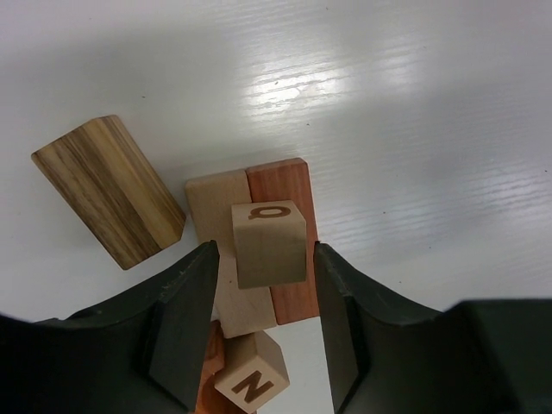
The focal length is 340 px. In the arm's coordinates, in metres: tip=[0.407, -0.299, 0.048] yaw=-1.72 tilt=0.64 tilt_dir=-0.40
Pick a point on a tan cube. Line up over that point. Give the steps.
Tan cube: pixel (269, 228)
Where the gripper would land: (263, 249)
Error right in the image ~ 0.001 m
Error up in the image ~ 0.012 m
Image right, in the arm's axes = (cos(yaw), sin(yaw)) = (cos(-1.72), sin(-1.72)) = (-0.149, -0.989)
Image up, in the arm's axes = (-sin(yaw), cos(yaw)) = (0.989, -0.149)
Move = error right * image right + error up * image up = 0.001 * (-0.149, -0.989) + 0.012 * (0.989, -0.149) = (0.012, -0.003) m
New position = tip + move = (0.407, -0.299) + (0.012, -0.003) = (0.419, -0.302) m
Distance to move = sqrt(0.012**2 + (-0.003)**2) = 0.012 m
Lined up before moving (within 0.02 m)? 0.012 < 0.02, so yes
